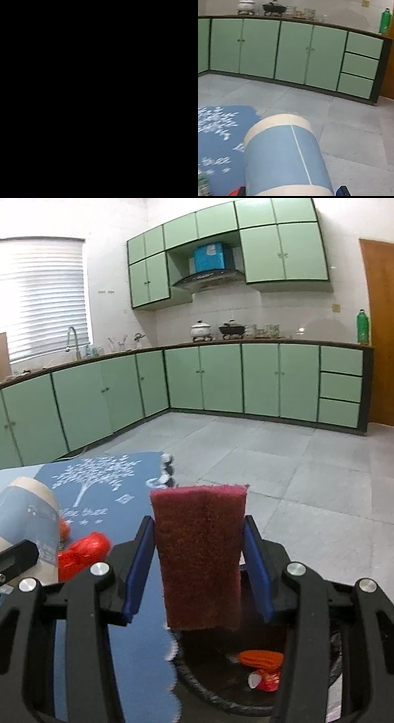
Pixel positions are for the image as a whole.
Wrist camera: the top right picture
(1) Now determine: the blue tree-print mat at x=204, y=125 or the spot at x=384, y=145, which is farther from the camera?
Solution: The spot at x=384, y=145, by depth.
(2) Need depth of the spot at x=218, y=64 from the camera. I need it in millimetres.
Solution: Estimated at 2591 millimetres.
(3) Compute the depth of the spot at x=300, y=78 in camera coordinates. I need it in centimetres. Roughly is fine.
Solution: It's about 237 centimetres away.
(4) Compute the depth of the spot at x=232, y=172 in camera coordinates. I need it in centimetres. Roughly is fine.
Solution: Close to 31 centimetres.
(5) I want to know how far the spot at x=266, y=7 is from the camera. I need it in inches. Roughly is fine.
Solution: Looks like 94 inches.
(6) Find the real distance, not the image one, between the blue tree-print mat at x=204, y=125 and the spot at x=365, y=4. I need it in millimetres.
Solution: It's about 2569 millimetres.
